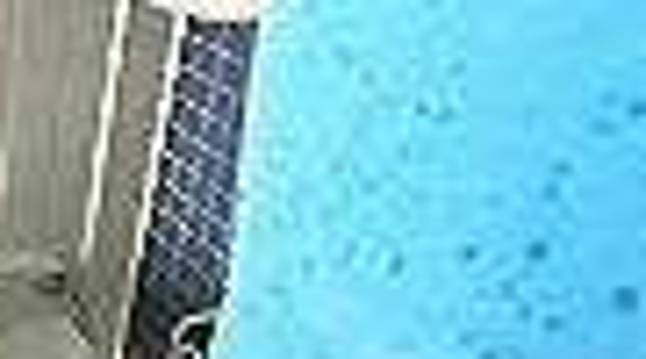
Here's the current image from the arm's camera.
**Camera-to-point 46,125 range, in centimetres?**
101.1 centimeters

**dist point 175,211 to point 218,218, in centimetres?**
12.3 centimeters

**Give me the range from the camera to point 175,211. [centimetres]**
115.0 centimeters

